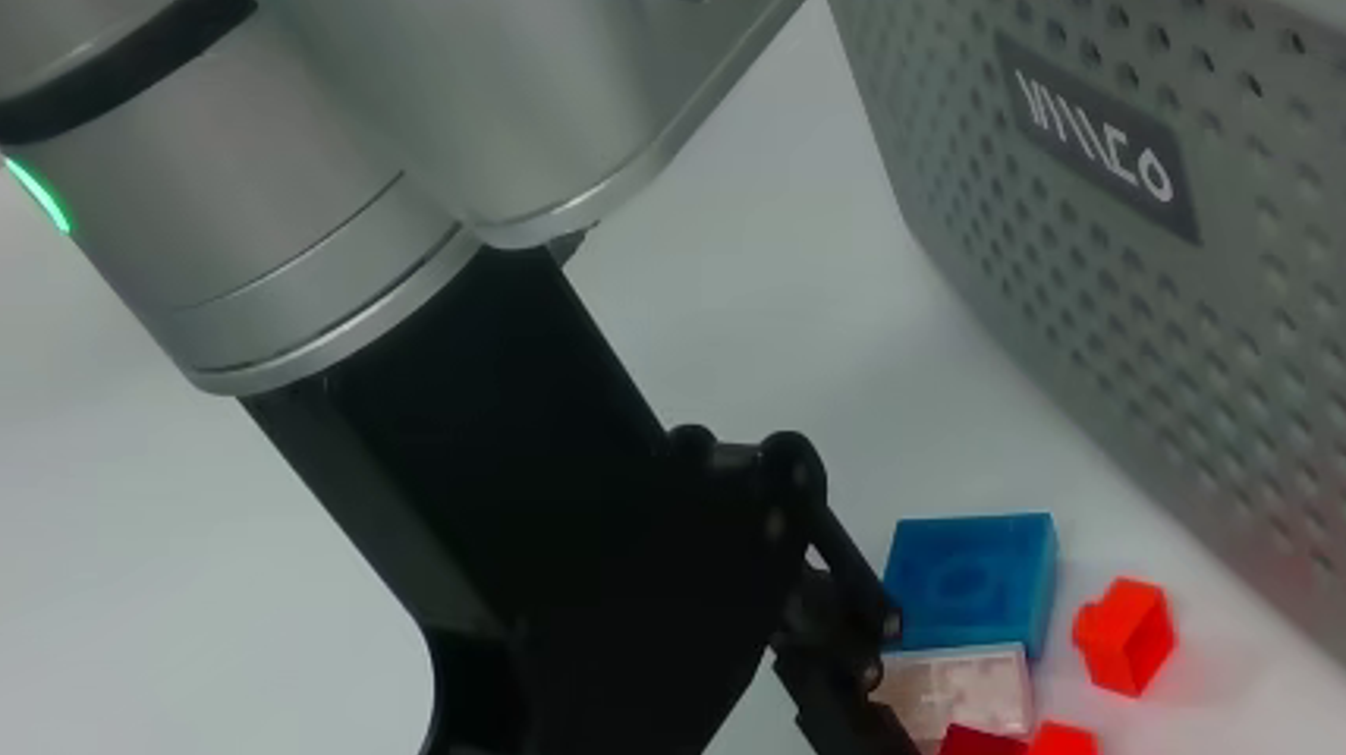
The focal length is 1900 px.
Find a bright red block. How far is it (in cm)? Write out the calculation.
Pixel: (1124, 633)
Opposite edges: (1088, 673), (1166, 596)
Apparent size = sqrt((1166 - 1088)**2 + (673 - 596)**2) = 110 px
Physical size ~ 2.0 cm
Depth = focal length * physical size / apparent size = 1900 * 2.0 / 110 = 34.5 cm
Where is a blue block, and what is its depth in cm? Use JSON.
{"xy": [973, 583], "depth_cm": 37.7}
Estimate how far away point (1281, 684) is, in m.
0.346
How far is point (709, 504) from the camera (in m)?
0.274
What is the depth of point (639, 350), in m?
0.489
